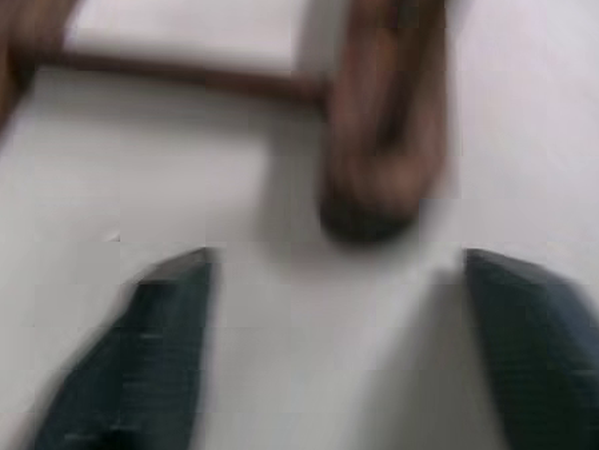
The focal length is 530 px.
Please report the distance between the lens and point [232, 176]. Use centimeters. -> approx. 11.3 cm
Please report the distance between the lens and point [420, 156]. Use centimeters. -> approx. 10.5 cm
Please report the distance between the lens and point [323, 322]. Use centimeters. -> approx. 9.8 cm
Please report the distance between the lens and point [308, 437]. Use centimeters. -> approx. 8.6 cm
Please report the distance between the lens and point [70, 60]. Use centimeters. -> approx. 12.5 cm
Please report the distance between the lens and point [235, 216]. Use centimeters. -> approx. 10.8 cm
